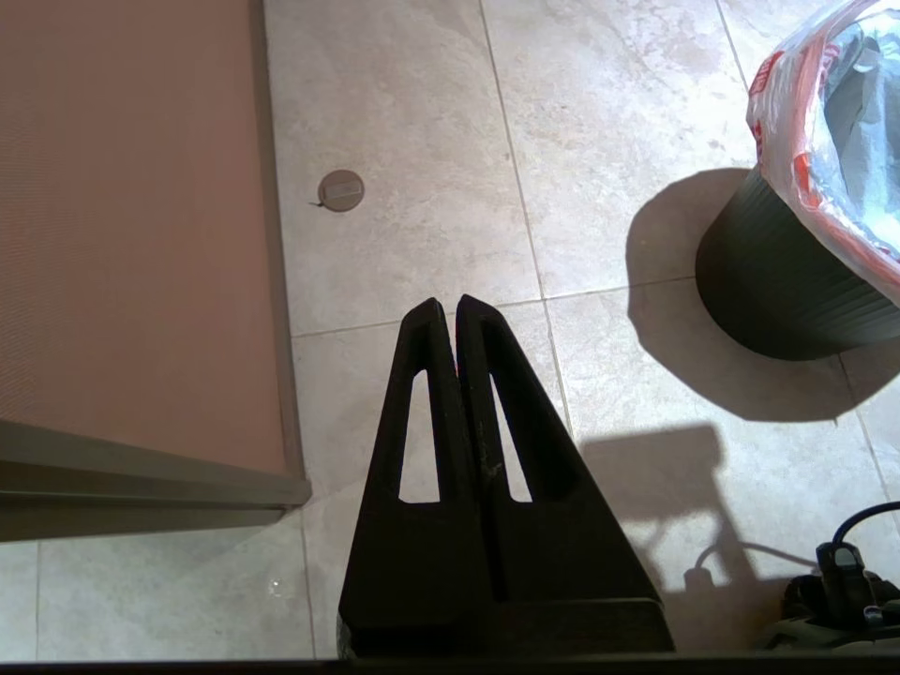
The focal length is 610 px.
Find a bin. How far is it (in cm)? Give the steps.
Pixel: (780, 281)
Edge pixels: (712, 224), (846, 350)
Span in pixels = sqrt((846 - 712)**2 + (350 - 224)**2) = 184 px
Actual span ~ 17.7 cm
Distance = focal length * actual span / span in pixels = 610 * 17.7 / 184 = 58.7 cm
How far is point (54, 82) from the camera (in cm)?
27.4
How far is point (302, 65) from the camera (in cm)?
84.6
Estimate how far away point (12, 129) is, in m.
0.238
